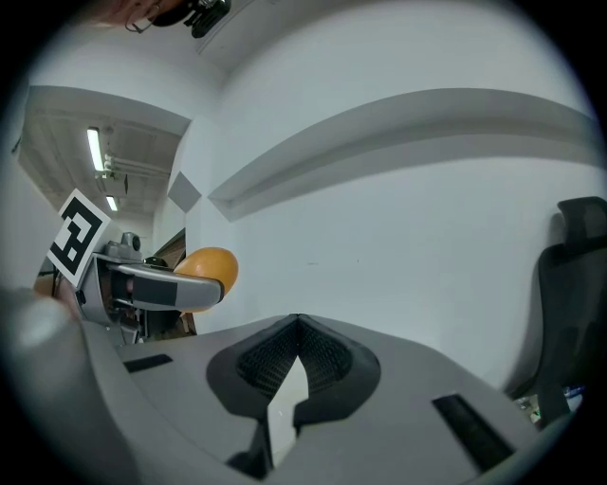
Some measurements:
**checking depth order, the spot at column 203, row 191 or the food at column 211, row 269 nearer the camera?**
the food at column 211, row 269

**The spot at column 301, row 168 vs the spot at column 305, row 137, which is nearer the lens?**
the spot at column 305, row 137

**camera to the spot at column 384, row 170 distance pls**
approx. 16.4 inches

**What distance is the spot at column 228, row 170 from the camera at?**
approx. 24.8 inches

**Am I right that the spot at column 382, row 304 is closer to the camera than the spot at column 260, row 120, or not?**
yes

